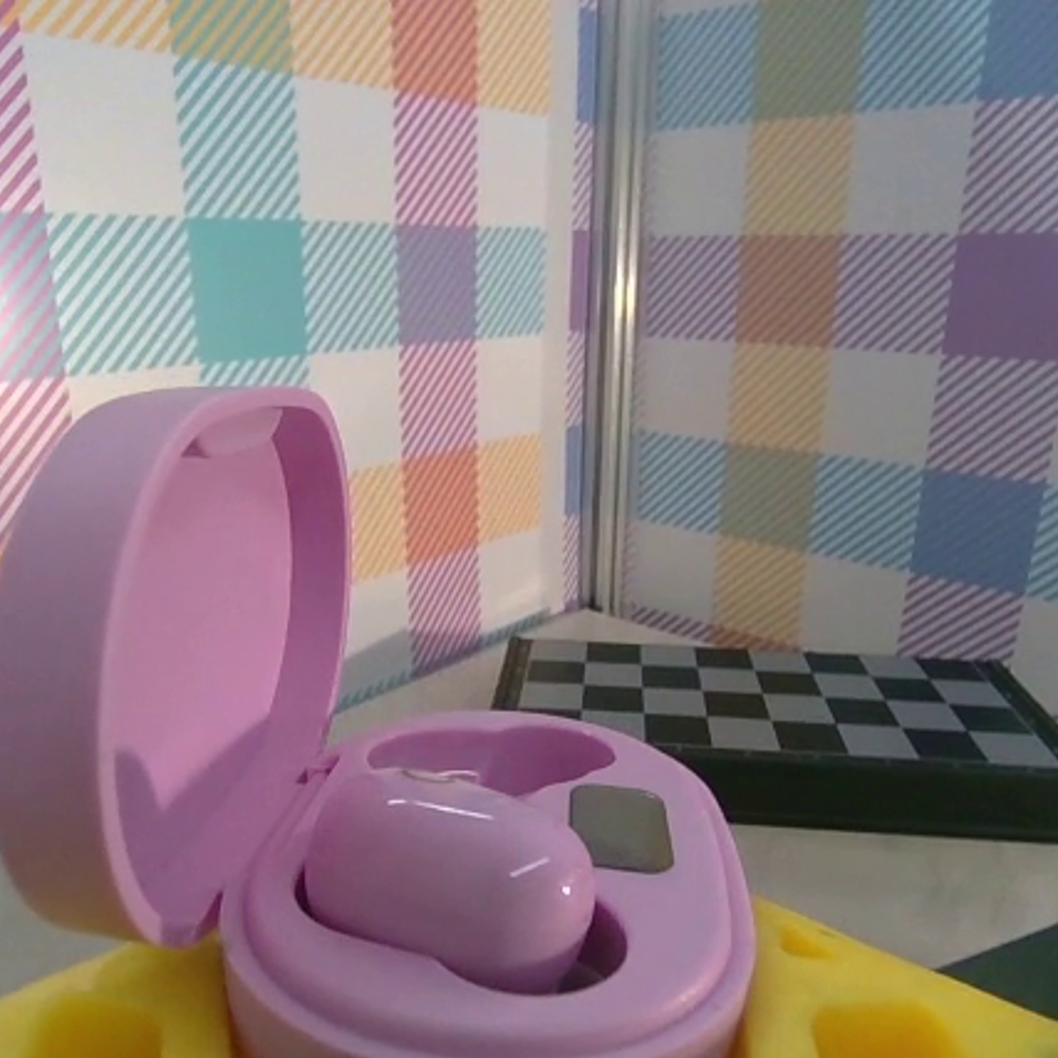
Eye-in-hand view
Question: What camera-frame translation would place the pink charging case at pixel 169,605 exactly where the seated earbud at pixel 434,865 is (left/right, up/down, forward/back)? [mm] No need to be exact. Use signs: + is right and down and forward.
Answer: [22, 18, -12]

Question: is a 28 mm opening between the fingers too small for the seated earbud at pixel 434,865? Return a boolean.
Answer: false

